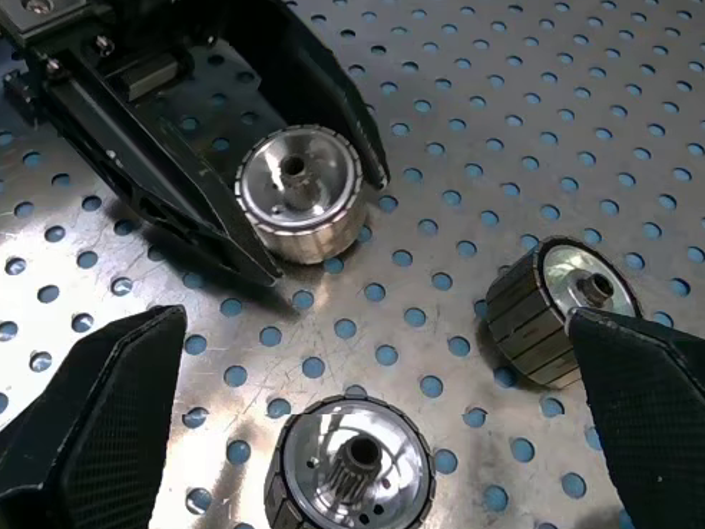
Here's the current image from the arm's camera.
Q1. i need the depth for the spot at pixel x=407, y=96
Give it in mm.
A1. Around 215 mm.

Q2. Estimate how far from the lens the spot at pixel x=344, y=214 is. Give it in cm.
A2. Around 15.6 cm.

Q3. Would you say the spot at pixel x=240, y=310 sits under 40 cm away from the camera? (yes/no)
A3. Yes.

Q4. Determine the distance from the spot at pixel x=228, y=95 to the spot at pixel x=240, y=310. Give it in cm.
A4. Around 8.7 cm.

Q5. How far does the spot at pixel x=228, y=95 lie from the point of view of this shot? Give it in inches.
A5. Around 8.1 in.

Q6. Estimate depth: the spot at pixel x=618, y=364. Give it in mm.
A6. Around 90 mm.

